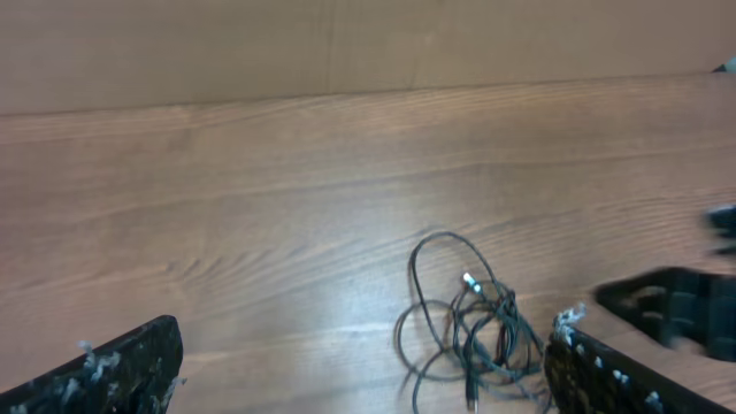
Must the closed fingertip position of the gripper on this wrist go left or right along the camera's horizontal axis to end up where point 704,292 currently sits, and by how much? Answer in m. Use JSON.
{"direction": "right", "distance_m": 0.264}

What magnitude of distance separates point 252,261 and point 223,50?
0.295m

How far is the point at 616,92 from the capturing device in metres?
0.727

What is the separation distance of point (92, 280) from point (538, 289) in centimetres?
62.0

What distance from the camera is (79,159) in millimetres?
538

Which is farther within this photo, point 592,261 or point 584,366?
point 592,261

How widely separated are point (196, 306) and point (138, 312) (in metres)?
0.070

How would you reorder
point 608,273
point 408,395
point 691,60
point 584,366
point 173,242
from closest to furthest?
point 584,366, point 408,395, point 173,242, point 608,273, point 691,60

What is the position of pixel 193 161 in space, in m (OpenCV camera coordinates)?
(-0.264, -0.069, 0.560)

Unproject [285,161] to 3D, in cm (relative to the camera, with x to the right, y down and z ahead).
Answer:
(-12.9, -7.1, 58.0)

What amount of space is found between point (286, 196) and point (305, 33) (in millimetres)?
229

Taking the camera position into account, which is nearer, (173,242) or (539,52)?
(173,242)

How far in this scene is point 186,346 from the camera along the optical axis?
0.468m

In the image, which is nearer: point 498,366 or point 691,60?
point 498,366

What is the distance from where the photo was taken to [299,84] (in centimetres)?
60.1

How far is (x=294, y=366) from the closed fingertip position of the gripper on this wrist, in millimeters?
428

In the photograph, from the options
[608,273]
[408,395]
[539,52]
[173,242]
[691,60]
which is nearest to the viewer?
[408,395]

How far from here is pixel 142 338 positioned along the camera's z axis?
3.13 inches

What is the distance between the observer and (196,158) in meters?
0.563

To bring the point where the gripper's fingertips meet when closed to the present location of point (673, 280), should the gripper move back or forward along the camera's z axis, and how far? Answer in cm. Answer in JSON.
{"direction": "forward", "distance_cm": 20.6}

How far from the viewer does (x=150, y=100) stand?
57.4cm

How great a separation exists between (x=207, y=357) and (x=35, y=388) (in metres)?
0.464

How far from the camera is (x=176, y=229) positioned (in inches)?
20.47

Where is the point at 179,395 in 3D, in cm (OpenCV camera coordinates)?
(-22.9, 22.7, 44.9)

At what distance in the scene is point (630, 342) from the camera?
1.794 feet

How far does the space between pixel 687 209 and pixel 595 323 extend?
0.966 ft

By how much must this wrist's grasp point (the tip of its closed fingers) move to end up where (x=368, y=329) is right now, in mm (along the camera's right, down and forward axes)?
(0, 131, 410)
